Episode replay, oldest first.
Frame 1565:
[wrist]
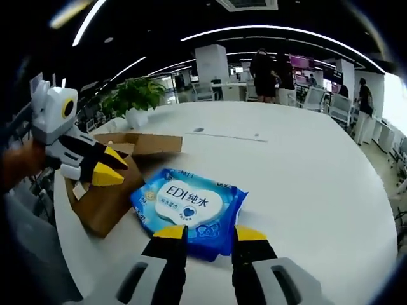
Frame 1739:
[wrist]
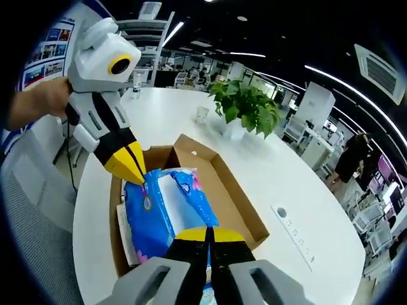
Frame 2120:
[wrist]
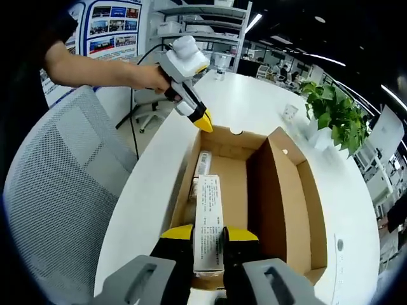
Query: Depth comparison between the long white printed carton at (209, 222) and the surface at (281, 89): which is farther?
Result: the surface at (281, 89)
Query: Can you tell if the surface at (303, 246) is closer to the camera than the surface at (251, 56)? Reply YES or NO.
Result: YES
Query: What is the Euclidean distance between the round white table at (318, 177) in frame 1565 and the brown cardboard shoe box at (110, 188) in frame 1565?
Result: approximately 16 inches
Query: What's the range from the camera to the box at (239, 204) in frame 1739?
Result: approximately 13 inches
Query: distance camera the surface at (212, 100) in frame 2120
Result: approximately 23 inches
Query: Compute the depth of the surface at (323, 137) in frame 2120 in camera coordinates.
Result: approximately 17 inches
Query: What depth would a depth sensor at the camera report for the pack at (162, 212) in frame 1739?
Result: approximately 5 inches
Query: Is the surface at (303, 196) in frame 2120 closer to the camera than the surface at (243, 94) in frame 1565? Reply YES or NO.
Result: YES
